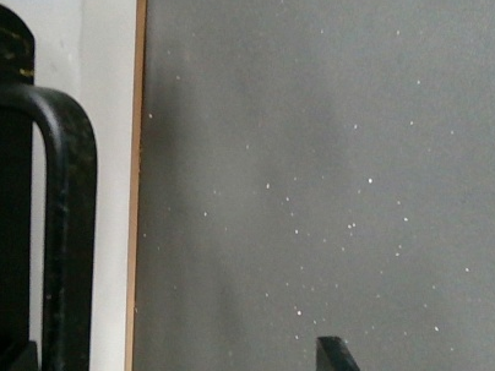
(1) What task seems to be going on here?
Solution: Unclear, no task is evident
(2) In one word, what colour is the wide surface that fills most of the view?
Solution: Grey
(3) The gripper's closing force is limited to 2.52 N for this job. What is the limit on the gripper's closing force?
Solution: The closing force is limited to 2.52 N.
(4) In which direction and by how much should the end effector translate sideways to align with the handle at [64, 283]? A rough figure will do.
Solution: 3 centimeters left
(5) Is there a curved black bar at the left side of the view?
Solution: Yes, a curved black bar is at the left side.
